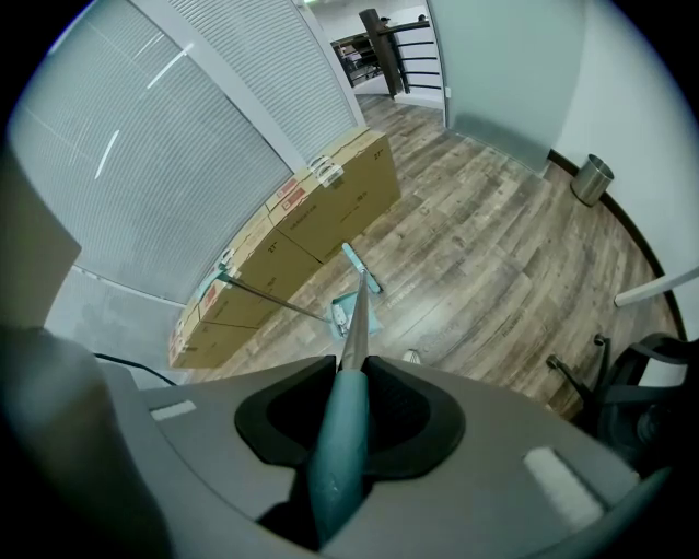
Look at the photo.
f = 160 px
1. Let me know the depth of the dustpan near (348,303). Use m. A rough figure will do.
0.91 m.
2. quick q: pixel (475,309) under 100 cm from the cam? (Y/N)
Y.
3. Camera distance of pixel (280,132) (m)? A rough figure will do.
0.59 m.
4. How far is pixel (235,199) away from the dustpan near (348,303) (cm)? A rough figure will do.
83 cm.
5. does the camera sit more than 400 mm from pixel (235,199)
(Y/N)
Y.
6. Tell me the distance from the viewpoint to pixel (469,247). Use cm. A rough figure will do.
75 cm.
